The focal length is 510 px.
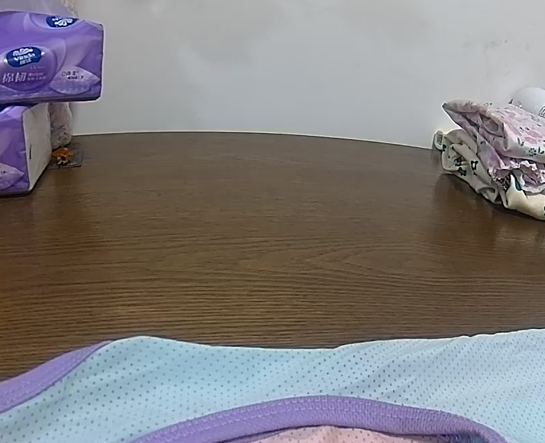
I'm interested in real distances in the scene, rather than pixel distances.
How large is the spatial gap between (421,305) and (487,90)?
1.788ft

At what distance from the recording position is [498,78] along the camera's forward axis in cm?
68.8

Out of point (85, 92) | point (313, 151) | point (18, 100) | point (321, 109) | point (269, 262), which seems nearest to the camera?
point (269, 262)

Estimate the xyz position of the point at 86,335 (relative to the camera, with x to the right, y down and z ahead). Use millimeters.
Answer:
(-84, 50, 212)

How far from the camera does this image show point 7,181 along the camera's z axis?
0.354m

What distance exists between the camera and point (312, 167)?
50.0 centimetres

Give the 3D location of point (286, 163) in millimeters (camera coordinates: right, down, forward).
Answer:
(15, -58, 502)

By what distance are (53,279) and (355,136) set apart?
502mm

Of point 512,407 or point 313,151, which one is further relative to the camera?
point 313,151

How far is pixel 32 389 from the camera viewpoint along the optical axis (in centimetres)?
14.7

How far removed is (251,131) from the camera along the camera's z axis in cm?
64.0

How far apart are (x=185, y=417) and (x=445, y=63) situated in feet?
2.134

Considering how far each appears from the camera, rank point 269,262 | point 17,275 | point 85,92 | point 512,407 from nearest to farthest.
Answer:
point 512,407
point 17,275
point 269,262
point 85,92

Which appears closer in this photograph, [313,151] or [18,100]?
[18,100]

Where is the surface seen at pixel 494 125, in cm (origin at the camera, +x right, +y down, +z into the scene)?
(22.1, -10.6, 46.3)

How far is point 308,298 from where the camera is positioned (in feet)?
0.868

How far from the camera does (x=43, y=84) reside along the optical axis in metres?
0.357

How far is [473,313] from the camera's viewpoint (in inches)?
10.86

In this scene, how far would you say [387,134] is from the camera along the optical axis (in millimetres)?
681

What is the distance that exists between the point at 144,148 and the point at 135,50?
15.0cm

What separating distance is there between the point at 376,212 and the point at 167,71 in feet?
1.082

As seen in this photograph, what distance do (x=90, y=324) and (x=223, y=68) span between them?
0.456m

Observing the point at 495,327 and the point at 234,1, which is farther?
the point at 234,1
